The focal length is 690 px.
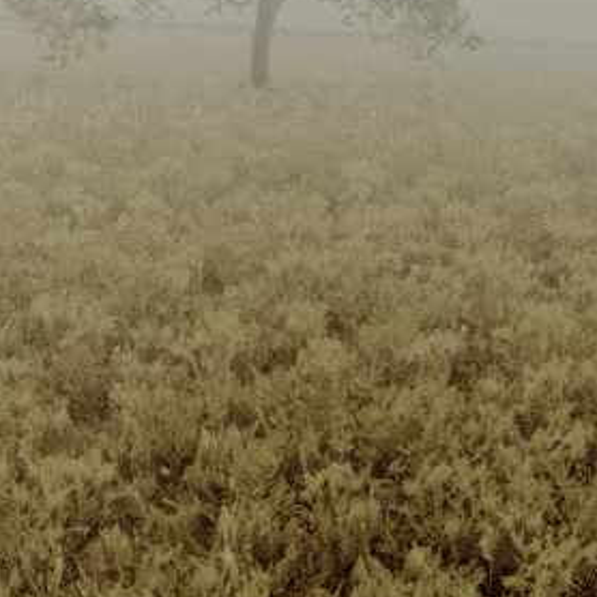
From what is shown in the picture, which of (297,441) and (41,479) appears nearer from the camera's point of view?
(41,479)

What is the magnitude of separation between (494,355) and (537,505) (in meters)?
2.13

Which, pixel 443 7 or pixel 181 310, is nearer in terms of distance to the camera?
pixel 181 310

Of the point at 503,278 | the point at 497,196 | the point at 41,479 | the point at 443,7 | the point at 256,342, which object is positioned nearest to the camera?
the point at 41,479

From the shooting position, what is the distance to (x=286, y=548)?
12.3 feet

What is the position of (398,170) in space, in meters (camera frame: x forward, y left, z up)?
(10.77, -1.63, 2.04)

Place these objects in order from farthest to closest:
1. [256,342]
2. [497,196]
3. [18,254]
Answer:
[497,196]
[18,254]
[256,342]

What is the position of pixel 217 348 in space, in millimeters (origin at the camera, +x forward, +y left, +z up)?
(5596, 578, -388)

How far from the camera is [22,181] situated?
9224 mm

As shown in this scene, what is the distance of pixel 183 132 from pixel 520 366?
376 inches

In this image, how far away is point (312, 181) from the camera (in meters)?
10.6

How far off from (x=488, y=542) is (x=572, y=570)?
0.51m

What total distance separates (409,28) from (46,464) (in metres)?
16.0

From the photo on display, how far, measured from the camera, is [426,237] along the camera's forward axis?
8.35 meters

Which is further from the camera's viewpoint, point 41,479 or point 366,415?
point 366,415

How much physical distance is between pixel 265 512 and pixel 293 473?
88cm

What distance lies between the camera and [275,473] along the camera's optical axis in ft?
13.8

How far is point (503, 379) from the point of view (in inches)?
207

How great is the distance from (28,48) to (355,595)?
22437 millimetres

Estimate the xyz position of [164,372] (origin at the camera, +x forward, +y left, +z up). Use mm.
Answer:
(5289, 921, -531)

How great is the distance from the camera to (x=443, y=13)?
17090 millimetres

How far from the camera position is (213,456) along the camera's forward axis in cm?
442

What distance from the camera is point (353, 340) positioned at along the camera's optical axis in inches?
245
